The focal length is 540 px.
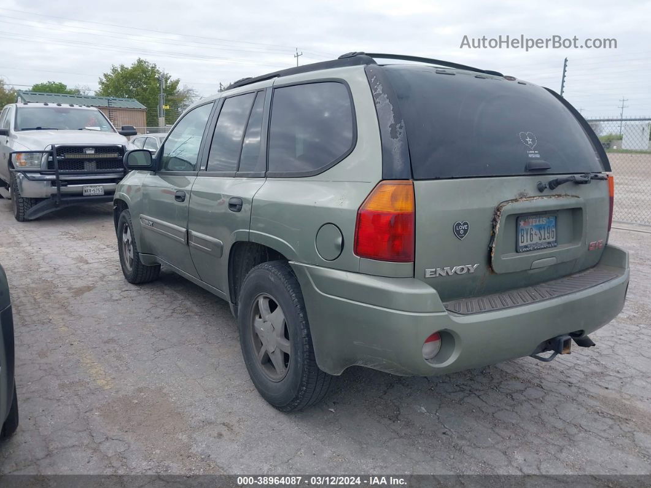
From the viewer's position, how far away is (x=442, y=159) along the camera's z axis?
2521 mm

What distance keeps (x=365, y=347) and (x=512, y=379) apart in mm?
1496

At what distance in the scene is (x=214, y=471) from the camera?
2.56m

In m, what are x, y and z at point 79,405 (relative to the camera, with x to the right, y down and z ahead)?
(-1.44, 0.94, 3.14)

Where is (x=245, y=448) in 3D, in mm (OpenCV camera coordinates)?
(-408, 1040, 2736)

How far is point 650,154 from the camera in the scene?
20.9 meters

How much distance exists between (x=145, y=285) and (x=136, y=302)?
0.56 meters

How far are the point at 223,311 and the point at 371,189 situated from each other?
272 centimetres

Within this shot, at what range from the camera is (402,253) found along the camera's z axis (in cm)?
239

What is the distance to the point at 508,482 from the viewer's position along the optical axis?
247cm

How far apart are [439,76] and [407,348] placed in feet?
4.69

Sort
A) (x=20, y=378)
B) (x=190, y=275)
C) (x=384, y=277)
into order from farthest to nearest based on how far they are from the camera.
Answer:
(x=190, y=275), (x=20, y=378), (x=384, y=277)

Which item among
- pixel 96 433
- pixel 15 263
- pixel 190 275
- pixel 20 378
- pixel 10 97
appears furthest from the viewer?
pixel 10 97

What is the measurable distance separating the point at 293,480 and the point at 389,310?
92cm

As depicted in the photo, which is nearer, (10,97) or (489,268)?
(489,268)

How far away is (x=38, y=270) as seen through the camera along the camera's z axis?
6.25 meters

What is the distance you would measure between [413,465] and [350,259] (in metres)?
1.05

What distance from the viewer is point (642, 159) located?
2356 cm

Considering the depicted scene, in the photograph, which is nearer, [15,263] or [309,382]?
[309,382]

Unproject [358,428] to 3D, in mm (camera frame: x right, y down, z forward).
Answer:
(183, 1006, 2937)

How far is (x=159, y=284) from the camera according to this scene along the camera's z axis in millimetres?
5609

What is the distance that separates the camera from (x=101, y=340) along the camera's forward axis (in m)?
4.14

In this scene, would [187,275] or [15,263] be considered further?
[15,263]
